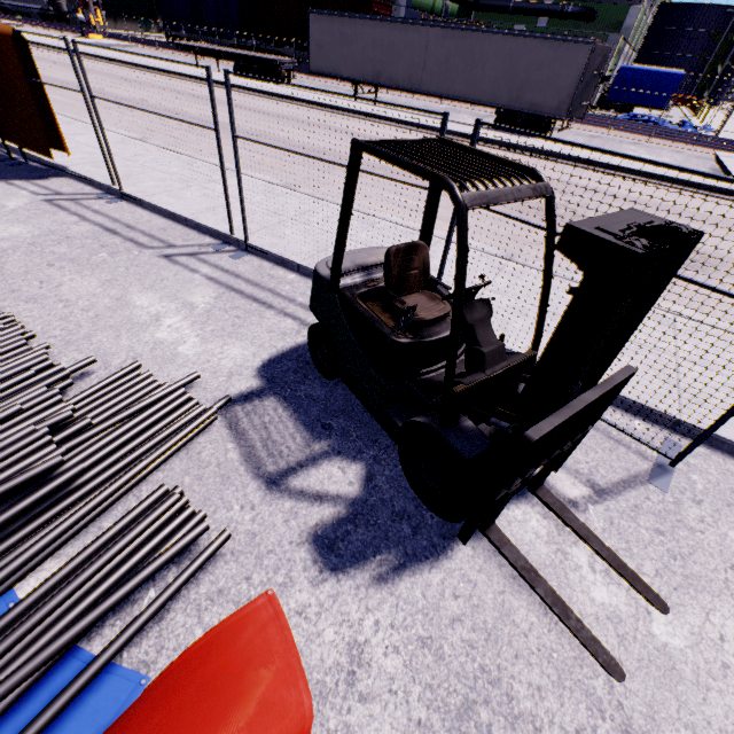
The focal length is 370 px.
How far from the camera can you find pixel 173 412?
322 cm

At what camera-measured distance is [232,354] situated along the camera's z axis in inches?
158

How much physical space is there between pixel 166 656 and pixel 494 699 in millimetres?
1878

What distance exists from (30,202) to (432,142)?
7.52m

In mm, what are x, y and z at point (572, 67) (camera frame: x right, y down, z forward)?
(8795, -12813, 15680)

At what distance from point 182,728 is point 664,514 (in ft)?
12.0

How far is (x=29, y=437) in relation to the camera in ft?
8.54

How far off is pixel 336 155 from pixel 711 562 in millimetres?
12670

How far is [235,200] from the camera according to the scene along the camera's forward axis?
7141mm

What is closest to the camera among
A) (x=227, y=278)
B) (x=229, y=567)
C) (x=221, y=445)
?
(x=229, y=567)

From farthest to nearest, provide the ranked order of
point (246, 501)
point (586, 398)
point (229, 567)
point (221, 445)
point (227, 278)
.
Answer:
point (227, 278), point (221, 445), point (246, 501), point (229, 567), point (586, 398)

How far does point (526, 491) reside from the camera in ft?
10.2

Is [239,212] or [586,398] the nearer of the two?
[586,398]

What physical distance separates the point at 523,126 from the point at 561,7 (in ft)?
100.0

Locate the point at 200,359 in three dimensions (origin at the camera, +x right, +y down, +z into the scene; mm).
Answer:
(-1782, -80, 3920)

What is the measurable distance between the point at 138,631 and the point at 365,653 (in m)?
1.28

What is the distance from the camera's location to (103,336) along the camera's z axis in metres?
4.04

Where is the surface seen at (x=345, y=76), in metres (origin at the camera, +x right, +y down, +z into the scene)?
(-1.22, -16.76, 21.16)

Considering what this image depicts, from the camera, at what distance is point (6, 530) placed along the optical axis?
2377mm

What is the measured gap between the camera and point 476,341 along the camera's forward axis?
101 inches

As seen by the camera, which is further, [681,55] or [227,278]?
[681,55]

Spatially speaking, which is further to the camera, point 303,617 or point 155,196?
point 155,196

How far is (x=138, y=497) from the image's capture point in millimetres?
2748
